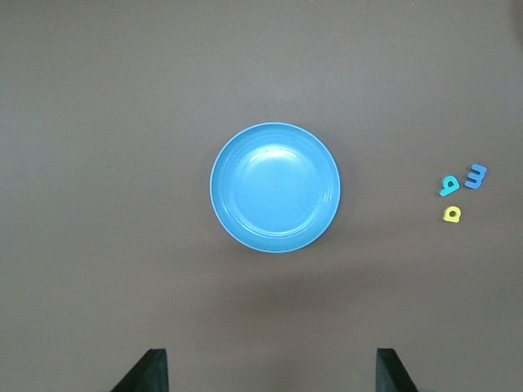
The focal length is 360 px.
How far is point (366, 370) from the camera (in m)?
0.613
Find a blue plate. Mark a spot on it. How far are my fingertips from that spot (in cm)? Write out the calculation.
Where the fingertips would meet: pixel (273, 357), depth ~ 16.4 cm
Blue plate: pixel (274, 188), depth ~ 54.9 cm
Ahead = object depth - fingertip depth = 54.9 - 16.4 = 38.5 cm
Right of the fingertips ~ -2.2 cm
Down from the fingertips ~ -11.6 cm
Total distance = sqrt(ahead**2 + right**2 + down**2) = sqrt(38.5**2 + (-2.2)**2 + (-11.6)**2) = 40.3 cm
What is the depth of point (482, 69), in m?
0.524
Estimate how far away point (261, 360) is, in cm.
61.0
